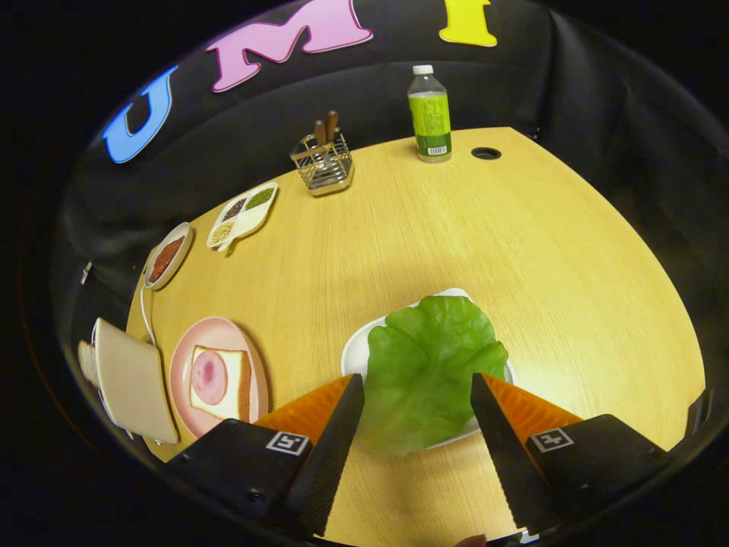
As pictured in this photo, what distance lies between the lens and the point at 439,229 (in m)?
0.302

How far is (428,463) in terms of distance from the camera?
154mm

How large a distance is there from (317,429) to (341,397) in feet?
0.113

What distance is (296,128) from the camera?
0.488m

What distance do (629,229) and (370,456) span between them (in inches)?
18.78

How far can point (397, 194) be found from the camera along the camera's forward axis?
0.370 metres

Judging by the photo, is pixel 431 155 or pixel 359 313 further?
pixel 431 155

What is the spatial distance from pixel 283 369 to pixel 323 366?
0.053 metres

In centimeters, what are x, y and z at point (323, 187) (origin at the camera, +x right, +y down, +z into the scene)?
(-7.9, -17.1, 41.2)

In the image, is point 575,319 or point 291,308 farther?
point 291,308

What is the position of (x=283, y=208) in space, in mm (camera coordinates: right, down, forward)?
(-161, -141, 451)

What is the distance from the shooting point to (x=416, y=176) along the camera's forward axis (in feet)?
1.277

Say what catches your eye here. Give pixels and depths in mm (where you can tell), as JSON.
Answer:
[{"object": "toaster", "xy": [131, 382]}, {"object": "white tray", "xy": [355, 353], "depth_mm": 236}, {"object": "pink plate", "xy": [181, 365]}, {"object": "bread", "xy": [219, 382]}]

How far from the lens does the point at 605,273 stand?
7.47 inches

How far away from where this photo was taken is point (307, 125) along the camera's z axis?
1.595ft

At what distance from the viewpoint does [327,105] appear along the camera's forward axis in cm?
44.6

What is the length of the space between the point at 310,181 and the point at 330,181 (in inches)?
1.50
